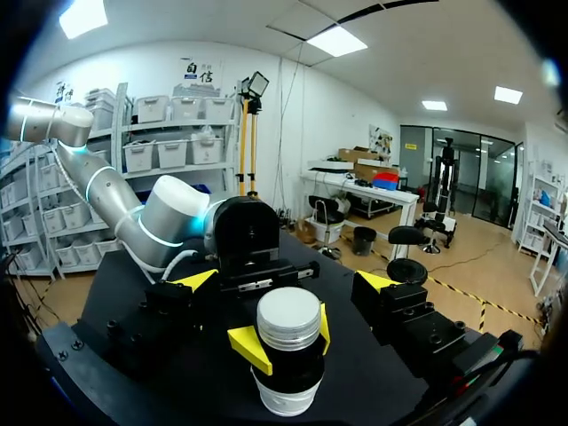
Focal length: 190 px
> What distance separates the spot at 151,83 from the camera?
1.313 meters
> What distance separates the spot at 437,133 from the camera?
3.675 meters
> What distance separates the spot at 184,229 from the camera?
0.272 meters
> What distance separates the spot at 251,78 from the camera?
1.320 meters
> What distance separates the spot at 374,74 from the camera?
2.348 meters
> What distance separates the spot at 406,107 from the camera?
3.588 meters
